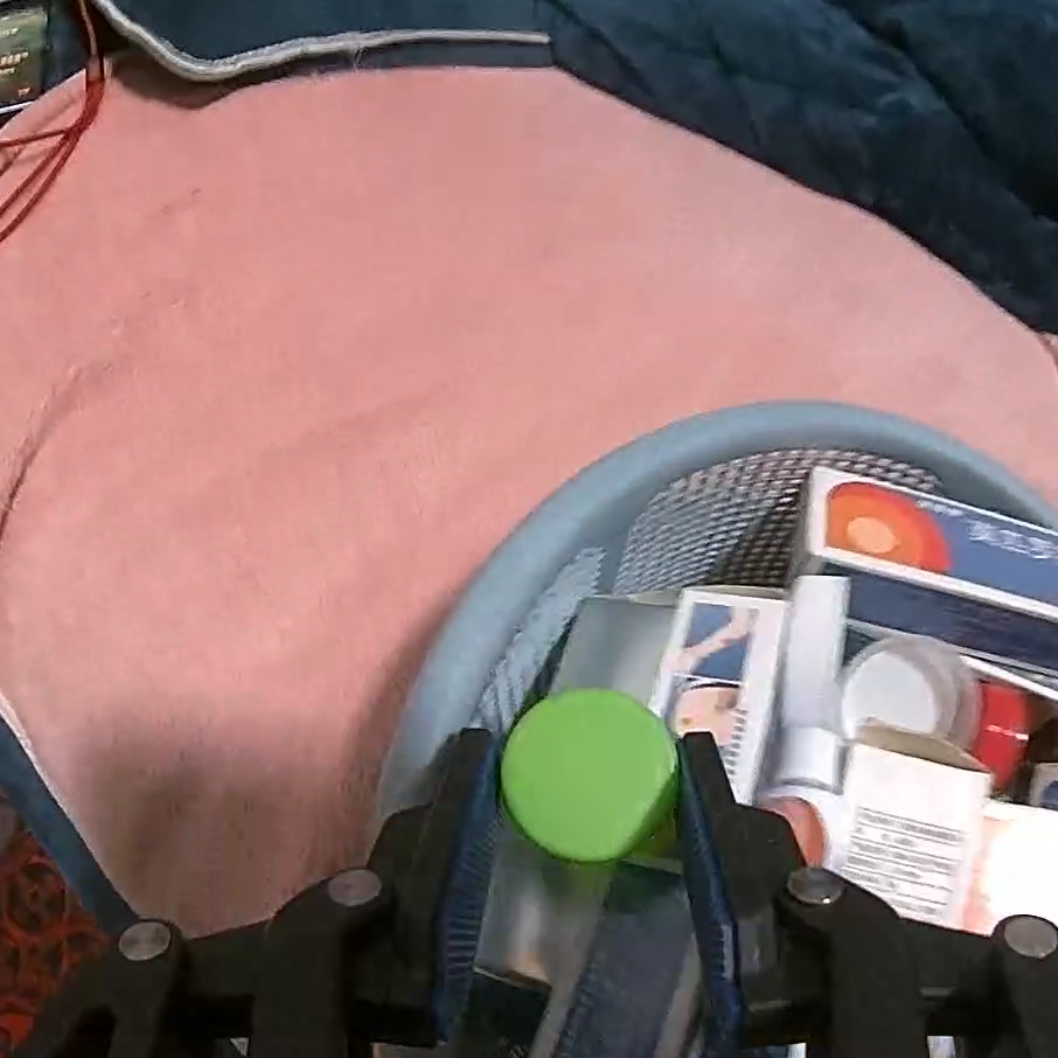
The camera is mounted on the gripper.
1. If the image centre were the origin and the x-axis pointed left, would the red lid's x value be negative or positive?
negative
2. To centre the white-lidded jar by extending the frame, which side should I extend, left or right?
right
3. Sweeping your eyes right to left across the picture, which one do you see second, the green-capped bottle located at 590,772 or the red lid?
the green-capped bottle
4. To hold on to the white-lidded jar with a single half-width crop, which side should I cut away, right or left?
left
